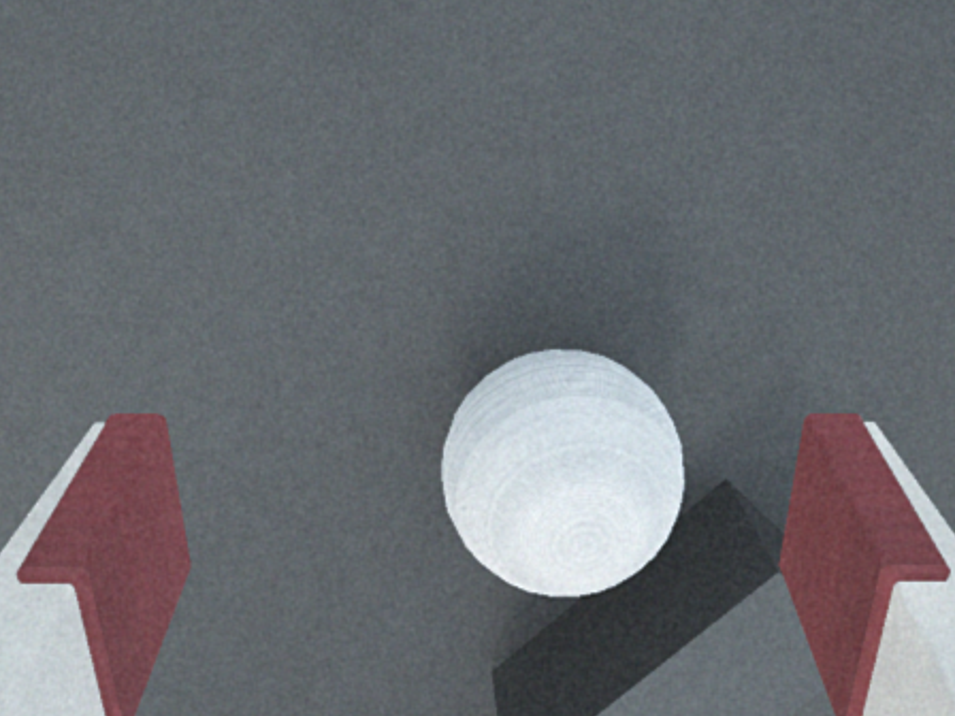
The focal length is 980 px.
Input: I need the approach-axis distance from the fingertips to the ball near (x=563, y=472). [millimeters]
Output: approximately 34 millimeters
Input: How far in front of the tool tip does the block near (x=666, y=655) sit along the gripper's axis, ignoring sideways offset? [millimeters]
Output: approximately 44 millimeters
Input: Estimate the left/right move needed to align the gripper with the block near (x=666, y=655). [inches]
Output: right 1.3 inches
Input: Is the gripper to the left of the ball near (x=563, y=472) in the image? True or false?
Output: true
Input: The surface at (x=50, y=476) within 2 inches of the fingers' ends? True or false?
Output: false
